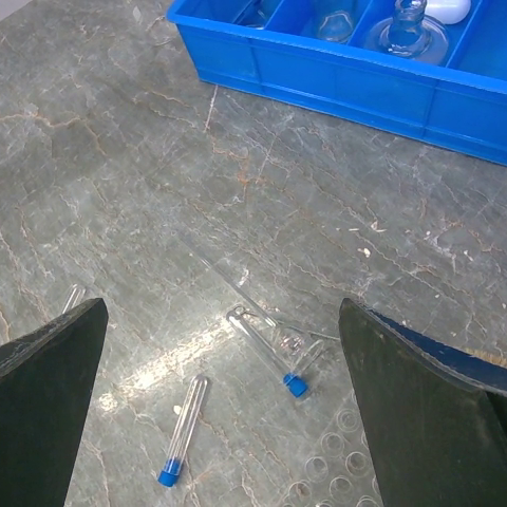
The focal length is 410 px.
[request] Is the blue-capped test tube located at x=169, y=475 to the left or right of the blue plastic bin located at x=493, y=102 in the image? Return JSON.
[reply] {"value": "left"}
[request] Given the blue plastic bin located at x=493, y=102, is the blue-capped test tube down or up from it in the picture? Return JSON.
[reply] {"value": "down"}
